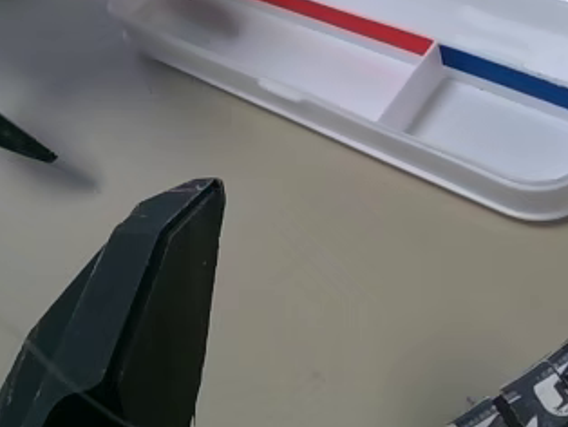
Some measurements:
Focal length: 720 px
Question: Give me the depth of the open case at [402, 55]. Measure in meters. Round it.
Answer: 0.23 meters

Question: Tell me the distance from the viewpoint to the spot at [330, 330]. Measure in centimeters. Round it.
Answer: 20 centimeters

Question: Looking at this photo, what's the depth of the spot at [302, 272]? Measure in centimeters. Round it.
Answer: 21 centimeters

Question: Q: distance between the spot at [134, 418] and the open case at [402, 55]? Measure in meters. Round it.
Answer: 0.17 meters

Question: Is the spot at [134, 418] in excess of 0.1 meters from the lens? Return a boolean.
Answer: false

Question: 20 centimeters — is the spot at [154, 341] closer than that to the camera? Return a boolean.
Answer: true

